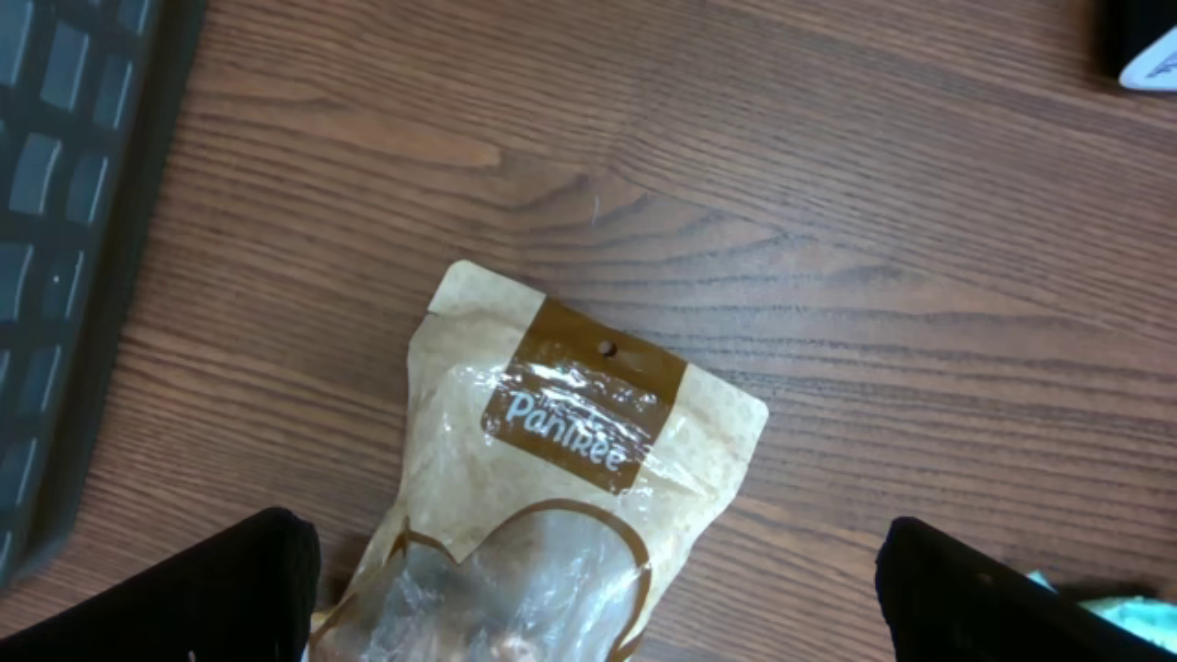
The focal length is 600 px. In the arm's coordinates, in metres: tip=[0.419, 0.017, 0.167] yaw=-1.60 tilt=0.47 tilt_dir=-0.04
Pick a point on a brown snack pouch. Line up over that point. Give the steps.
Brown snack pouch: at (582, 442)
Going straight down, the gripper lands at: (585, 417)
Offset right in the image: about -0.002 m
Offset up in the image: about -0.010 m
Image right, in the arm's axes = (cos(yaw), sin(yaw)) = (cos(-1.60), sin(-1.60)) = (-0.029, -1.000)
Image up, in the arm's axes = (-sin(yaw), cos(yaw)) = (1.000, -0.029)
Move = offset right * image right + offset up * image up = -0.002 * (-0.029, -1.000) + (-0.010) * (1.000, -0.029) = (-0.010, 0.002) m
New position = tip + move = (0.419, 0.017) + (-0.010, 0.002) = (0.409, 0.019) m
Distance to move = sqrt((-0.010)^2 + 0.002^2) = 0.010 m
Lined up before moving (within 0.02 m)? 0.010 < 0.02, so yes
